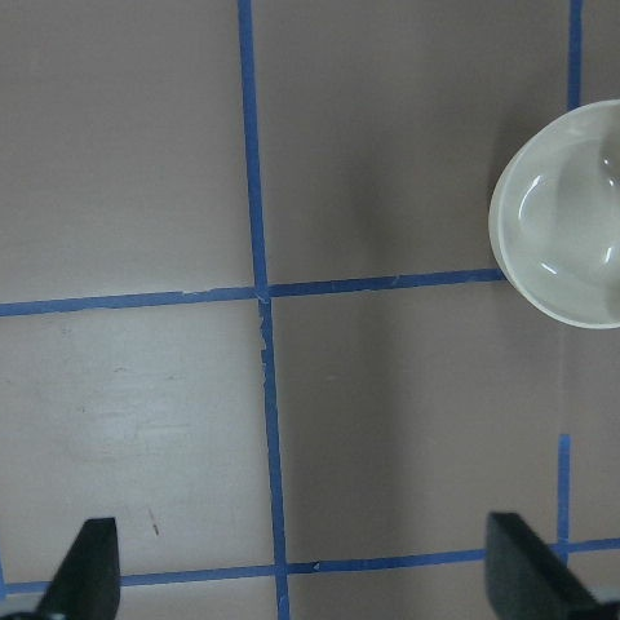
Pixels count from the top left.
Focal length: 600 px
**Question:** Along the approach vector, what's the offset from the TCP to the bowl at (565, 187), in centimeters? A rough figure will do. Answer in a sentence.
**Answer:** The forward distance from the fingertips along the approach axis to the bowl at (565, 187) is 32 cm.

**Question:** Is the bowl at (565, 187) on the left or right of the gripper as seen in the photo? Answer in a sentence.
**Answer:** From the hand's current position, the bowl at (565, 187) is to the right.

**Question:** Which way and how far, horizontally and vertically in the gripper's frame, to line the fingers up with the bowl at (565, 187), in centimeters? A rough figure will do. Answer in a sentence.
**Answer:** The alignment correction needed for the bowl at (565, 187) in the gripper's frame is 23 cm to the right and 12 cm up.

